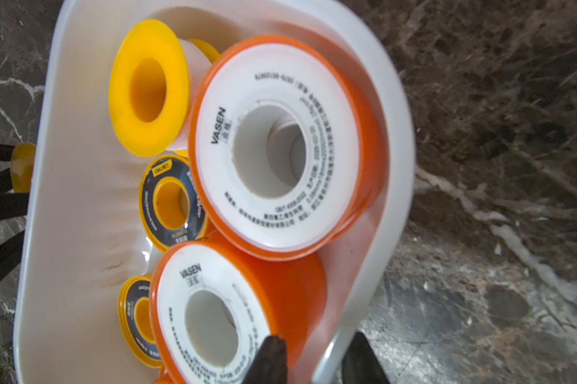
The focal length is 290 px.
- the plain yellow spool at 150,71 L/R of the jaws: left
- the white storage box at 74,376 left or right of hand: left
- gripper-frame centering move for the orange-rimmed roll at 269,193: left 1.7cm, then up 3.6cm
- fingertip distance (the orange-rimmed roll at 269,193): 5.1cm
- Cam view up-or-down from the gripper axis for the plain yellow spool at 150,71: up
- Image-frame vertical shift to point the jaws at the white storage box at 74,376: down
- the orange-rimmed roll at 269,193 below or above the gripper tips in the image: above
